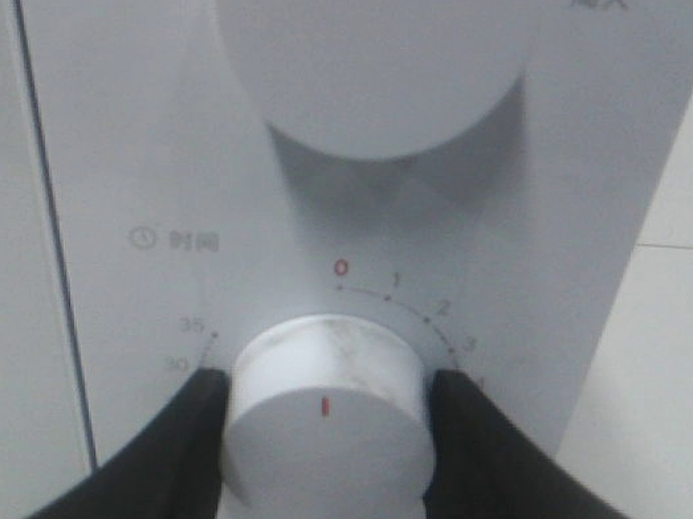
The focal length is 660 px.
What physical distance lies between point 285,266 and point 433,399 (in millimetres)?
34

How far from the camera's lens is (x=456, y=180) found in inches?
3.83

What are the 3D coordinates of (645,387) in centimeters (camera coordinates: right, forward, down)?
(12.8, 29.1, 5.5)

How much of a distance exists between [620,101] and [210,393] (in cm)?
7.4

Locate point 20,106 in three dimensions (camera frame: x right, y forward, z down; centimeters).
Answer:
(-4.6, 9.2, -2.1)

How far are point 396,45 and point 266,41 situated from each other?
1.4cm

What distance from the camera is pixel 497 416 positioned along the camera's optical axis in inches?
4.05

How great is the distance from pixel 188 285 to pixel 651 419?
23.2 centimetres

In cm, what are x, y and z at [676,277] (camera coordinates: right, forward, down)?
(17.9, 36.9, 1.0)

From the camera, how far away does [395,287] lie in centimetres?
10.7

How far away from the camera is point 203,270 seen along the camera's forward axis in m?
0.105

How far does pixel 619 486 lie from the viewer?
24.4 cm

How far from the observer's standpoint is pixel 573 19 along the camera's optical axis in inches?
3.39

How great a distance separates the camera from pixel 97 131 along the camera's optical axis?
0.093 meters

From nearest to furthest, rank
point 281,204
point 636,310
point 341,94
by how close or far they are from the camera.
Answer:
1. point 341,94
2. point 281,204
3. point 636,310

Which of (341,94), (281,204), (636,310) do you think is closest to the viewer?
(341,94)

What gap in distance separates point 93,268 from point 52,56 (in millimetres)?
33

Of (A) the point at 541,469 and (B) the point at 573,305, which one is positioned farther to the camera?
(B) the point at 573,305

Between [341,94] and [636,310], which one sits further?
[636,310]

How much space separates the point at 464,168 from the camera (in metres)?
0.096

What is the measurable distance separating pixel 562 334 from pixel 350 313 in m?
0.036

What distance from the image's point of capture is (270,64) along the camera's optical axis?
2.91 inches

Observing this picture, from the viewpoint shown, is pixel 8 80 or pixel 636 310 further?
pixel 636 310
